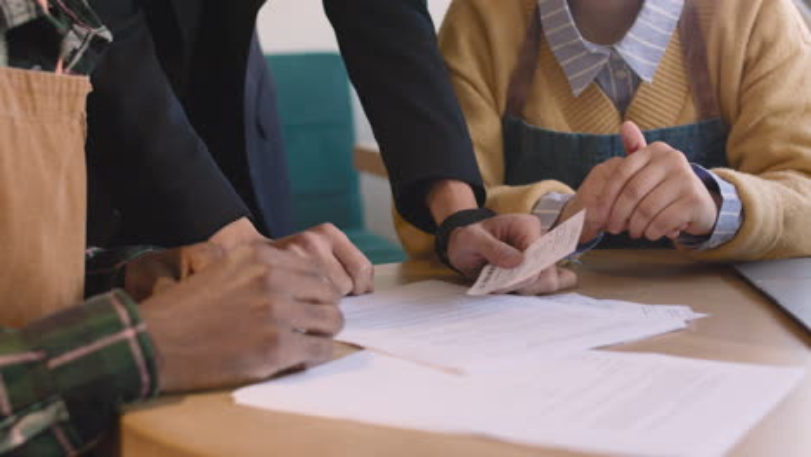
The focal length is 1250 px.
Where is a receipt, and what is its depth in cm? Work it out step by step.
Location: (532, 258)
Edge pixels: (473, 295), (584, 218)
Size in the image = √((584 - 473)² + (295 - 218)²) = 135 px
Real size ≈ 11.3 cm
Distance from the camera = focal length × real size / size in the image = 1250 × 11.3 / 135 = 104.6 cm
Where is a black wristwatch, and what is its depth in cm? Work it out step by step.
Location: (453, 225)
Edge pixels: (435, 250), (479, 208)
Size in the image = √((479 - 435)² + (250 - 208)²) = 61 px
Real size ≈ 5.8 cm
Distance from the camera = focal length × real size / size in the image = 1250 × 5.8 / 61 = 118.9 cm
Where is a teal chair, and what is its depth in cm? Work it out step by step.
Location: (323, 148)
Edge pixels: (295, 54), (373, 262)
Size in the image = √((373 - 295)² + (262 - 54)²) = 222 px
Real size ≈ 44.2 cm
Distance from the camera = focal length × real size / size in the image = 1250 × 44.2 / 222 = 248.9 cm
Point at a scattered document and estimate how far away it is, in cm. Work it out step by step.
Location: (487, 326)
Edge pixels: (345, 326), (681, 326)
Size in the image = 681 - 345 = 336 px
Real size ≈ 26.2 cm
Distance from the camera = focal length × real size / size in the image = 1250 × 26.2 / 336 = 97.5 cm
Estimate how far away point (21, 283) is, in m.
0.90
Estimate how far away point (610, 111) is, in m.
1.39
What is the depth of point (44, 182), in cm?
91.5
